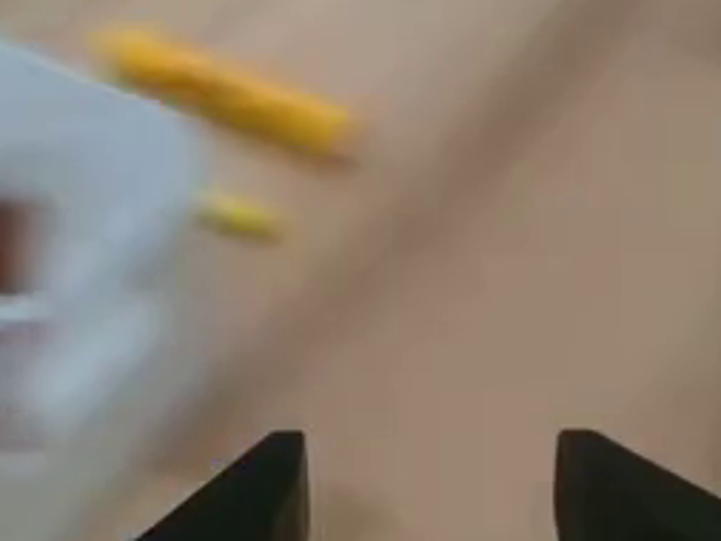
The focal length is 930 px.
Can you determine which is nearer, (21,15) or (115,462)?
(115,462)

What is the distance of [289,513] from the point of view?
0.086 m

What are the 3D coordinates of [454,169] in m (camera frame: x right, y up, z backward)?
(0.035, 0.037, -0.345)

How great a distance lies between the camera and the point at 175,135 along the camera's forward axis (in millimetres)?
247

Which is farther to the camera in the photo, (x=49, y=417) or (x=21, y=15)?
(x=21, y=15)

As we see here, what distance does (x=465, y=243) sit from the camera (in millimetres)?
320

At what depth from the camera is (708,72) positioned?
376 millimetres

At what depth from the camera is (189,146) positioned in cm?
24.2

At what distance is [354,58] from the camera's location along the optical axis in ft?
1.283

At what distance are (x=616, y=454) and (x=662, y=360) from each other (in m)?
0.200

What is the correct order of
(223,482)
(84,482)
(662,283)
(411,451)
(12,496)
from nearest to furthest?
(223,482) → (12,496) → (84,482) → (411,451) → (662,283)

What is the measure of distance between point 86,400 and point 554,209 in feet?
0.585

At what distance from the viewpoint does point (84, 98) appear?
0.867 ft

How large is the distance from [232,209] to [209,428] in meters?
0.087

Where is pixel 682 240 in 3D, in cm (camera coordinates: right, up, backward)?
(11.0, 1.0, -31.7)

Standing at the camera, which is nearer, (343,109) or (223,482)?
(223,482)

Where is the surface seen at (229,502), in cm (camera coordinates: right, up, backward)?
(-1.2, -2.1, -8.4)

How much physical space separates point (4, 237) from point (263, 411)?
0.361 ft

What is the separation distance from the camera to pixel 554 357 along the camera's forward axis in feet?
0.943

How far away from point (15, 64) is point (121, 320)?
9.2cm

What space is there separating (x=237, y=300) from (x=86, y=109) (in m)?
0.079

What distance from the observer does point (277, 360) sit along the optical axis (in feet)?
0.954

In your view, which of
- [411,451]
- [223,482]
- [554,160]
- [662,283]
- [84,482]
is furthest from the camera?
[554,160]
